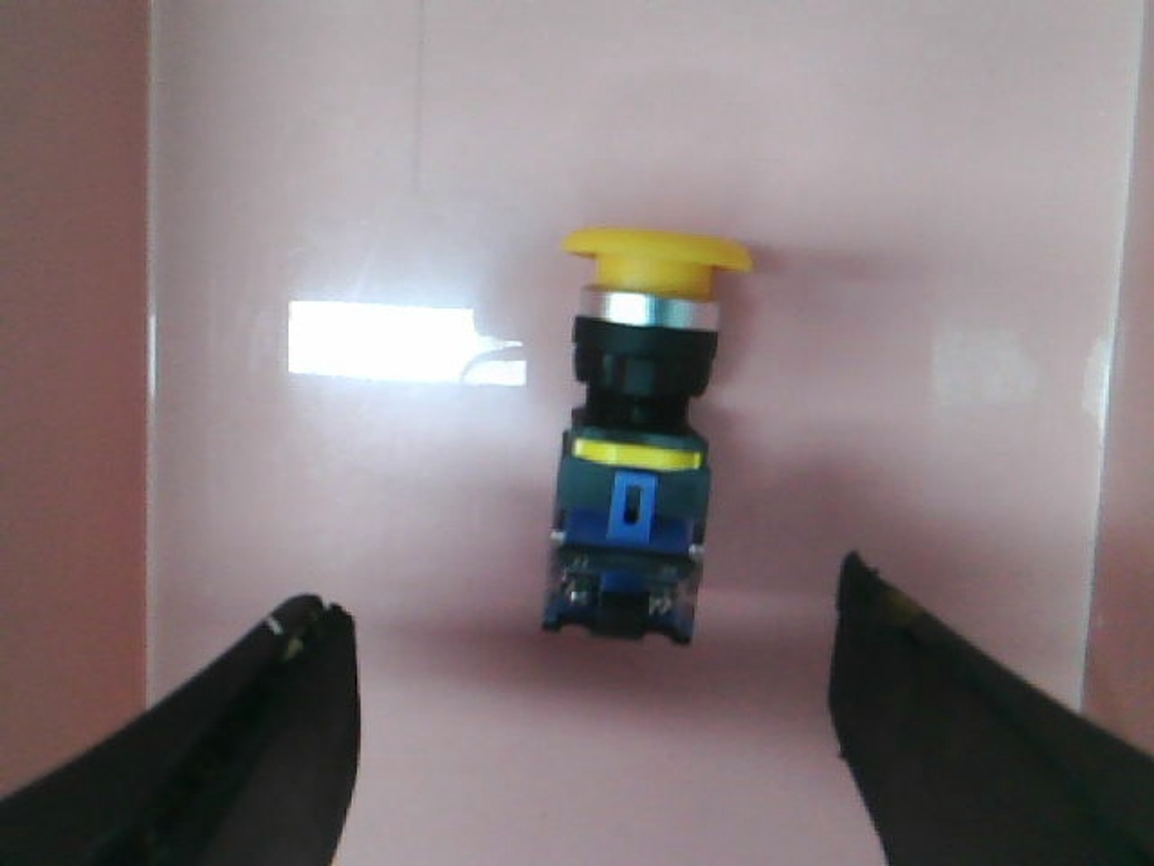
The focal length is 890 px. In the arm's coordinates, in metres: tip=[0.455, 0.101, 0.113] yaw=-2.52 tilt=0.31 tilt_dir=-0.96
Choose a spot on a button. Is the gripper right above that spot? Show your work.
Button: at (635, 453)
Spot straight below the gripper: (591, 570)
Offset right in the image: about 0.009 m
Offset up in the image: about 0.022 m
Image right, in the arm's axes = (cos(yaw), sin(yaw)) = (cos(-2.52), sin(-2.52)) = (-0.813, -0.582)
Image up, in the arm's axes = (-sin(yaw), cos(yaw)) = (0.582, -0.813)
Move = offset right * image right + offset up * image up = 0.009 * (-0.813, -0.582) + 0.022 * (0.582, -0.813) = (0.005, -0.023) m
New position = tip + move = (0.455, 0.101) + (0.005, -0.023) = (0.460, 0.078) m
Length of the move = sqrt(0.005^2 + (-0.023)^2) = 0.024 m
Lined up (within 0.02 m)? 0.024 >= 0.02, so no
